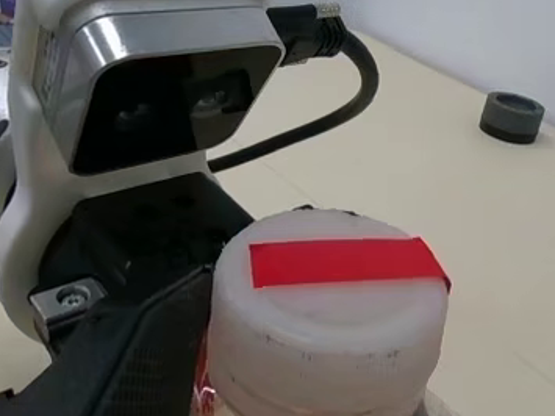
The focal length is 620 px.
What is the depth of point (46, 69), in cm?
12.2
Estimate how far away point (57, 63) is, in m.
0.118
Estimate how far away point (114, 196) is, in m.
0.161
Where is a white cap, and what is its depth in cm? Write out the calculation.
Pixel: (322, 366)
Edge pixels: (211, 316), (440, 343)
Span in pixels = sqrt((440 - 211)^2 + (343 - 316)^2) = 231 px
True span ≈ 3.9 cm
Depth = focal length * true span / span in pixels = 620 * 3.9 / 231 = 10.5 cm
